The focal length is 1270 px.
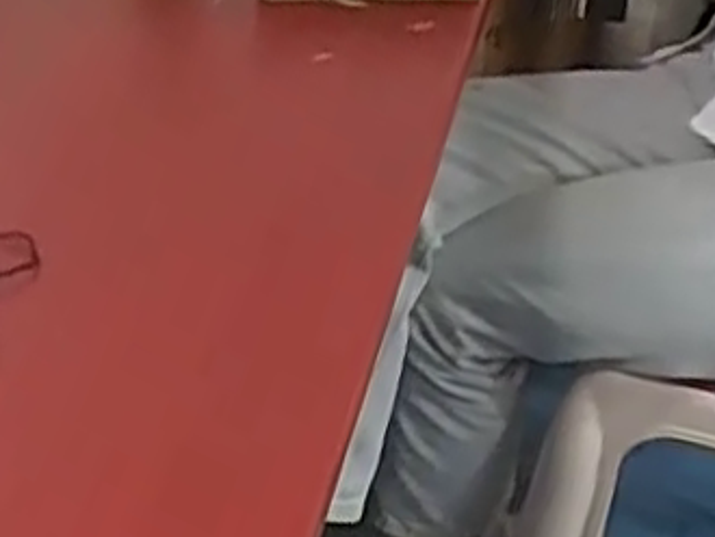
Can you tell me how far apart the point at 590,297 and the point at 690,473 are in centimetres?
62.9

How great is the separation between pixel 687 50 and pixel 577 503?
0.419 metres

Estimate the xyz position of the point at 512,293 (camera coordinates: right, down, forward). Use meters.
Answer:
(0.125, 0.021, 1.051)

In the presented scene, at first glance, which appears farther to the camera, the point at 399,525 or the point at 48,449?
the point at 399,525

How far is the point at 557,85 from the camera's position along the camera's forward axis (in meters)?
1.136

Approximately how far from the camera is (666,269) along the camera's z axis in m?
1.025

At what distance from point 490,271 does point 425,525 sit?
15.39 inches

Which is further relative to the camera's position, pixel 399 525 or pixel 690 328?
pixel 399 525

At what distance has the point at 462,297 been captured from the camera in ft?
3.518

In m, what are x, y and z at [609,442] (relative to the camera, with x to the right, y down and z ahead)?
(0.221, 0.154, 1.138)

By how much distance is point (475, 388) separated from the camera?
1154mm

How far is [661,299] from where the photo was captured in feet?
3.351

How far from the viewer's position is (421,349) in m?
1.122

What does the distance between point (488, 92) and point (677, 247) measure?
0.699 feet

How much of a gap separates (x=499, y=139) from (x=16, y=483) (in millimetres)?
762

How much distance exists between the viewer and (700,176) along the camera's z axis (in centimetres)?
105.6

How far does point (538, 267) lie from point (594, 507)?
0.259 m

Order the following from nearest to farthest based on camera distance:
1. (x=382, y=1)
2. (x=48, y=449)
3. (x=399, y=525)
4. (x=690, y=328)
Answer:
(x=48, y=449)
(x=382, y=1)
(x=690, y=328)
(x=399, y=525)

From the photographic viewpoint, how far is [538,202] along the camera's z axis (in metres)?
1.088

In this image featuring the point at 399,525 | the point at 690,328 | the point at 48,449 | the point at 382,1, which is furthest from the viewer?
the point at 399,525

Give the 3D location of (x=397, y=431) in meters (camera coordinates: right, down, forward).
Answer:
(0.038, 0.156, 1.212)

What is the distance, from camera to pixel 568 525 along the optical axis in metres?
1.206

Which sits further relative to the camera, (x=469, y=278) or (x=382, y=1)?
(x=469, y=278)
